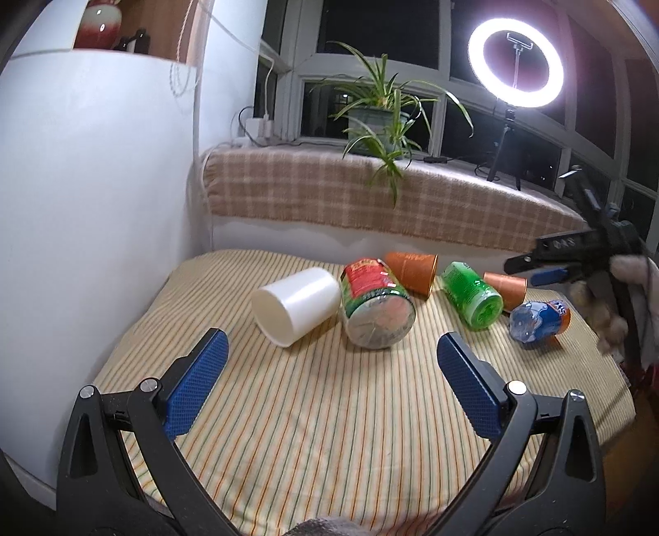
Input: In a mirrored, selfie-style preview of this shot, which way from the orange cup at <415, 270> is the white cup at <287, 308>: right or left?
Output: right
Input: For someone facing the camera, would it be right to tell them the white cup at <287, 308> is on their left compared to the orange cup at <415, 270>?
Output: no
